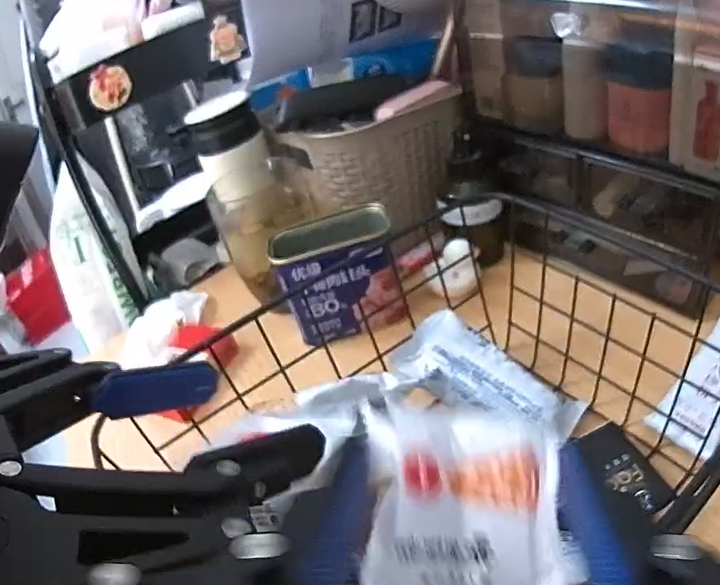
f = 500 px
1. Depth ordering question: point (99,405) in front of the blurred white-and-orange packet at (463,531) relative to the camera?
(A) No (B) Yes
(A)
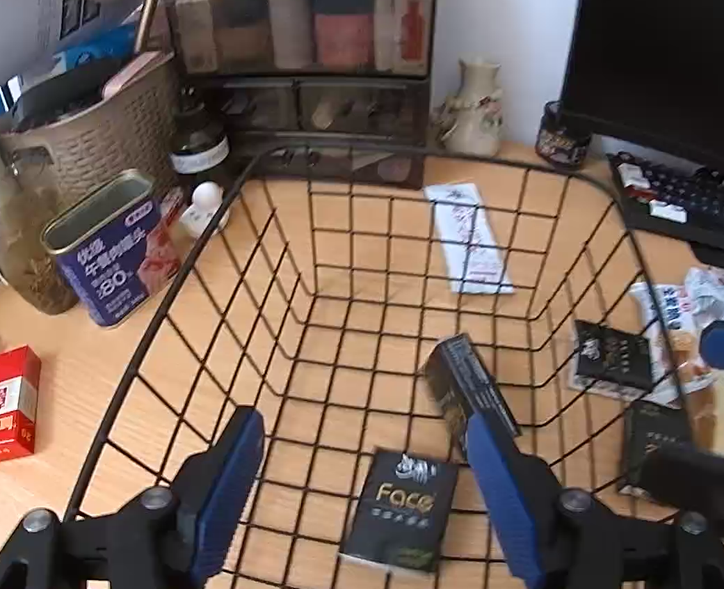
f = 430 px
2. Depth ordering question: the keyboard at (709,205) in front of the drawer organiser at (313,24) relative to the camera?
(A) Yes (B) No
(B)
